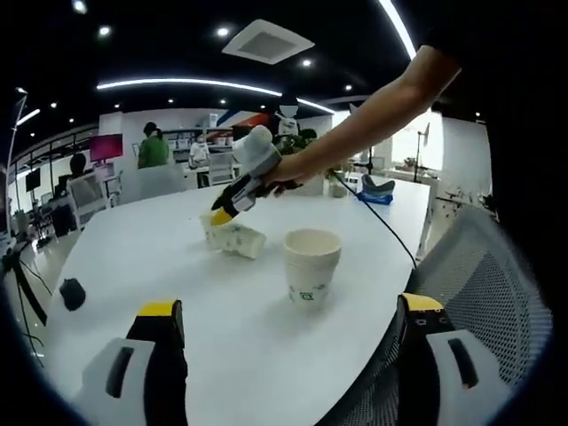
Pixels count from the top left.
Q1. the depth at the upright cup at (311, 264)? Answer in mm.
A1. 198mm

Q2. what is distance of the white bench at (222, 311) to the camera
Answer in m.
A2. 0.231m

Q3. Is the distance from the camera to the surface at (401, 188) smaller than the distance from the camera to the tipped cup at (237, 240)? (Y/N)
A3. N

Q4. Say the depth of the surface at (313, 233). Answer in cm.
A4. 25.5cm

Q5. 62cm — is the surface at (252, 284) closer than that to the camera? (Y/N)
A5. Y

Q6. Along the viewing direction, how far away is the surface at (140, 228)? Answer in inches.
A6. 19.4in

